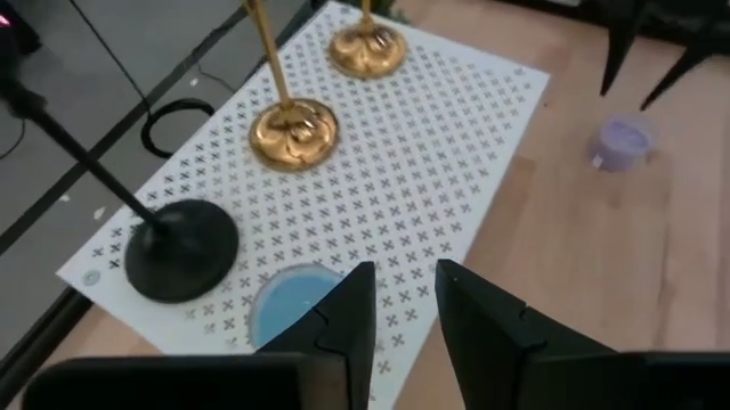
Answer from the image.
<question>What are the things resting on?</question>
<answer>They are on a light wooden table, partly covered by a white mat with a small dark repeating pattern.</answer>
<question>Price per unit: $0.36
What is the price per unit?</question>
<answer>The price per unit is $0.36.</answer>
<question>Which is nearer to us in this shot, the point at column 232, row 254 or the point at column 639, row 309?</question>
<answer>point at column 232, row 254</answer>
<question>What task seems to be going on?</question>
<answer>A gripper seems to be handling or arranging small items on a table.</answer>
<question>Is the point at column 695, row 190 set back farther from the camera than the point at column 290, row 308?</question>
<answer>Yes</answer>
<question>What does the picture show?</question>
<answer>A dark two-fingered gripper is above a wooden table with a white patterned mat, two gold stands, a black stand, a round light blue item and a small purple object.</answer>
